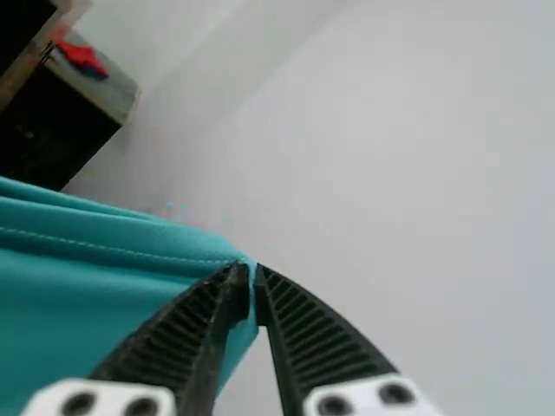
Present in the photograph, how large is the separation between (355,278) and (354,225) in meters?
0.086

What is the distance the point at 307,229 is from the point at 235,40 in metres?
0.757

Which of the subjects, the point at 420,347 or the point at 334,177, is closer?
the point at 420,347

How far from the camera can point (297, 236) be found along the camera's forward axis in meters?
0.659

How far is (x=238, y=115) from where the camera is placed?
3.183 feet

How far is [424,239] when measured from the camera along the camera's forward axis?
20.25 inches

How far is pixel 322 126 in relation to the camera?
75.8 cm

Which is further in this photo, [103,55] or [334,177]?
[103,55]

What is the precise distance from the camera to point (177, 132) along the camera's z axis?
1116mm

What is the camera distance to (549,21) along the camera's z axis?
57.1 cm

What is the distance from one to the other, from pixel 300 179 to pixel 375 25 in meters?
0.373

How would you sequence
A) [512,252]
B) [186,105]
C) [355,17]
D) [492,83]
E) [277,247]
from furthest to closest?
[186,105], [355,17], [277,247], [492,83], [512,252]

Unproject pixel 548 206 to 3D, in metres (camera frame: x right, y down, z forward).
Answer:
(0.310, 0.004, 0.443)

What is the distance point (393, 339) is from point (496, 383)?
0.116 metres

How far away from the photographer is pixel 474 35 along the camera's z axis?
0.643 meters

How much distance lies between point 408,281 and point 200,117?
2.509 ft

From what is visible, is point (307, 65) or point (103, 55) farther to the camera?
point (103, 55)

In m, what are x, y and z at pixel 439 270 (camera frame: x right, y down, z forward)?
(0.203, 0.083, 0.481)

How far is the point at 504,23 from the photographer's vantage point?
24.43 inches

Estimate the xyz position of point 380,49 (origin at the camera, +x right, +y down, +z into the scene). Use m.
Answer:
(0.210, -0.298, 0.768)

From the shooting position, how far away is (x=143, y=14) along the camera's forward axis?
125.4 centimetres

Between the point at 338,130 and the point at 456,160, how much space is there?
23.7 centimetres

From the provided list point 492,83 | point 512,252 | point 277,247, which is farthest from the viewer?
point 277,247
